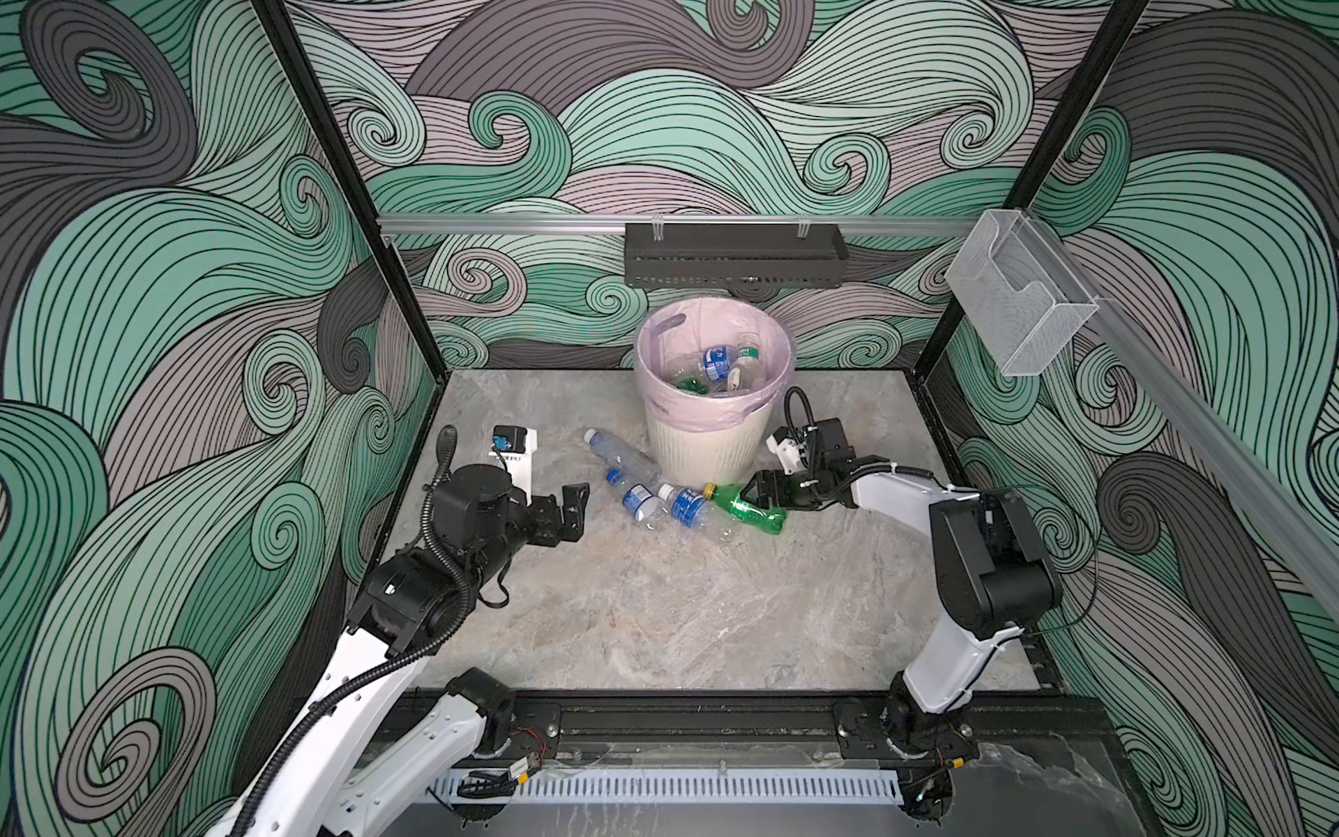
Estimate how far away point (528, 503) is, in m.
0.591
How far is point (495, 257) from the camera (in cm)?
104.5
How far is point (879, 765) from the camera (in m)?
0.722
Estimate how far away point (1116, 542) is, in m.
0.757
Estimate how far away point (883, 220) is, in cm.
97.1
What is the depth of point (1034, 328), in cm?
77.2
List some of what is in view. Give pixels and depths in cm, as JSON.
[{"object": "black base rail", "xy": [536, 725], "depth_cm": 76.0}, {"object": "clear bottle white cap", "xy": [618, 454], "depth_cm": 102.5}]
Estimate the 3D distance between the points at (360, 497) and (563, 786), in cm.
61.5
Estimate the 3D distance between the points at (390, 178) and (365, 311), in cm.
24.8
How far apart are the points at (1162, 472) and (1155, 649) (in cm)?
24.6
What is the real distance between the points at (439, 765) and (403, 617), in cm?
27.4
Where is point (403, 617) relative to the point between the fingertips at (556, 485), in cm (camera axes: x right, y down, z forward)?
-7.8, 7.6, -26.2
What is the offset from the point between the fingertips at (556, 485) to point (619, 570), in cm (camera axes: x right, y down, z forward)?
6.9, 18.5, 21.9
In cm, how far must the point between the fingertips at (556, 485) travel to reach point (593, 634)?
31.0
